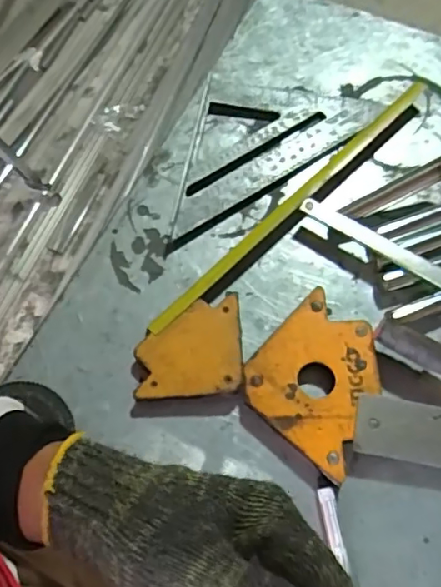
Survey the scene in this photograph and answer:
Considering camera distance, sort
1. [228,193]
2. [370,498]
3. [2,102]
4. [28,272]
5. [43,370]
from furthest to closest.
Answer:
[2,102] > [28,272] > [228,193] > [43,370] > [370,498]

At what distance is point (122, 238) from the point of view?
500mm

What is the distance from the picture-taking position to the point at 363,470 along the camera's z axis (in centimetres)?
41.9

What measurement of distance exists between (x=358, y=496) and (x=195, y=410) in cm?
13.8

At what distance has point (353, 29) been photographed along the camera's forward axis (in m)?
0.581

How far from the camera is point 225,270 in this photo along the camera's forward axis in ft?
1.542

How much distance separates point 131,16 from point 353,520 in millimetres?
1704

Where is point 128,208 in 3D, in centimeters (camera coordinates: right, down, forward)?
(-8.3, -7.7, 51.1)

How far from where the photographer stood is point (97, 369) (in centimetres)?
45.8

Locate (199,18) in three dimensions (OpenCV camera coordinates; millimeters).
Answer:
(-63, -814, 1710)

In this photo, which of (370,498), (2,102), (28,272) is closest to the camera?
(370,498)

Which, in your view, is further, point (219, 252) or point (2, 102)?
point (2, 102)

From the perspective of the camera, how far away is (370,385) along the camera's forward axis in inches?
16.79

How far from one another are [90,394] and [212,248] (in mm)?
163

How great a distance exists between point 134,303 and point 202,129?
0.185 metres

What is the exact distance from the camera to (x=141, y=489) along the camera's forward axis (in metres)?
0.247

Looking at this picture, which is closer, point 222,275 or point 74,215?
point 222,275

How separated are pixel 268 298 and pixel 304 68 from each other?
0.244 metres

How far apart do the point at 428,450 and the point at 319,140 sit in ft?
0.950

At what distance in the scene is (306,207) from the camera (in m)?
0.483

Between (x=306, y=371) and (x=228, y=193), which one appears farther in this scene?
(x=228, y=193)

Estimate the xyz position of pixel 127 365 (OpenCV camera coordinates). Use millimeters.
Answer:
(-76, 60, 455)

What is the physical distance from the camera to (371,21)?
58.4cm
